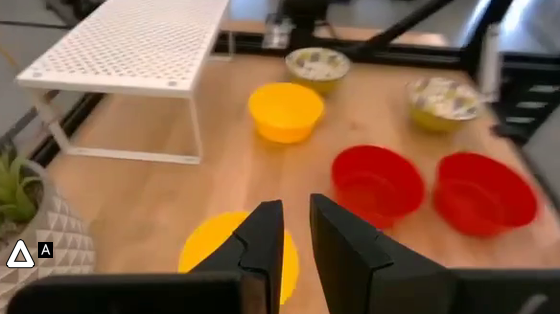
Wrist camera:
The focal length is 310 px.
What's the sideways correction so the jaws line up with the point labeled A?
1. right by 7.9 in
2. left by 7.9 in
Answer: 2.
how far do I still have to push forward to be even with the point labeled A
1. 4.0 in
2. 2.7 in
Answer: 1.
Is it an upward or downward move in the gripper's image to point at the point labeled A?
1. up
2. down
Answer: 2.
